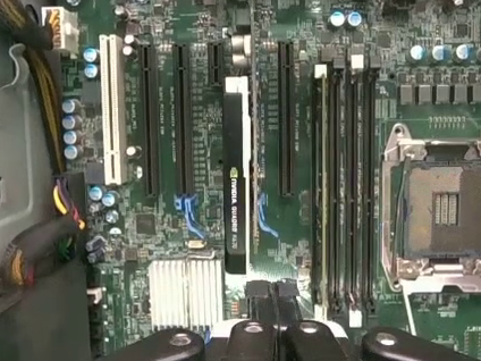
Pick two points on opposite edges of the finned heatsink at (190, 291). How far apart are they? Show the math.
Physical size ≈ 4.5 cm
Endpoints: (150, 293), (223, 291)
Apparent size = √((223 - 150)² + (293 - 291)²) = 73 px
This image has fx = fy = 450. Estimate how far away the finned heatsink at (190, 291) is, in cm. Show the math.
Depth = focal length · physical size / apparent size = 450 · 4.5 / 73 = 27.7 cm
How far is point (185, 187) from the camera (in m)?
0.27
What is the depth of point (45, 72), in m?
0.25
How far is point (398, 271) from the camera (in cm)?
26.7
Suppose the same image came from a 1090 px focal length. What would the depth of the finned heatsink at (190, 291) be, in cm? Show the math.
Depth = focal length · physical size / apparent size = 1090 · 4.5 / 73 = 67.2 cm
